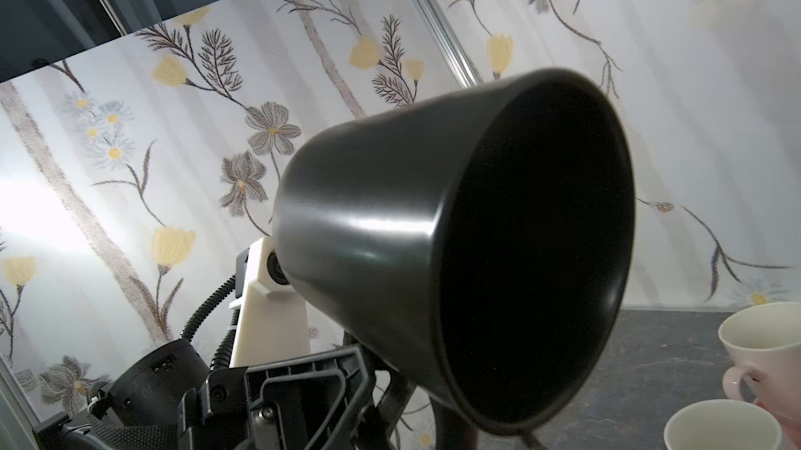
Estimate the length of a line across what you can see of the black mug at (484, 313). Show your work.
Actual size ~ 7.9 cm
Opposite edges: (424, 102), (518, 433)
Apparent size = sqrt((518 - 424)**2 + (433 - 102)**2) = 344 px
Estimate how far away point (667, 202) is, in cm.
62.5
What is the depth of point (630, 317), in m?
0.713
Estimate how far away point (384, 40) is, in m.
0.824
